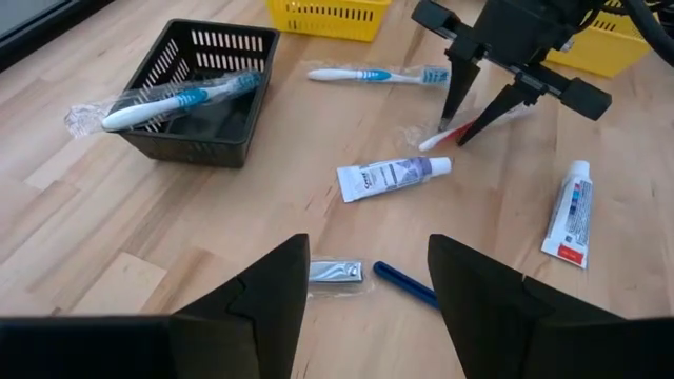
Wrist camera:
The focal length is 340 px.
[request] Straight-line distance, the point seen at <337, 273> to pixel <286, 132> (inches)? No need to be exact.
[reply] 6
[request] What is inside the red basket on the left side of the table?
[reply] The basket is black; it holds a wrapped toothbrush.
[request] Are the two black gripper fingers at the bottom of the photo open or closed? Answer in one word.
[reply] Open
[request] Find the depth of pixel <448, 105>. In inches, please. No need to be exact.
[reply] 13
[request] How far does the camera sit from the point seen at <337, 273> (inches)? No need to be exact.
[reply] 10
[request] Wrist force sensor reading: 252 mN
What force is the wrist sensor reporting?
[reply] 252 mN
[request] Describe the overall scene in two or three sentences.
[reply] A light wooden tabletop holds several wrapped toothbrushes, two toothpaste-like tubes and a few other small items, with black and yellow plastic baskets around them. A black robotic gripper at the upper right is reaching toward a red and white item, while another pair of black gripper fingers is visible at the bottom of the view.
